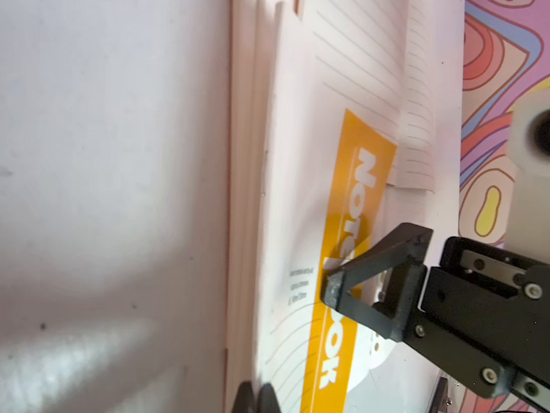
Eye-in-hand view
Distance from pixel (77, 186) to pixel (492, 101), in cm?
76.1 centimetres
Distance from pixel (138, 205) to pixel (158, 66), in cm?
3.6 centimetres
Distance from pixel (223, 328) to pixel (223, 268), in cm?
2.1 centimetres
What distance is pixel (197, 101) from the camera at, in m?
0.102 metres
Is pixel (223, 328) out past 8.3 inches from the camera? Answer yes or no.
no
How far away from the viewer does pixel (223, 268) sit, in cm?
12.0 centimetres
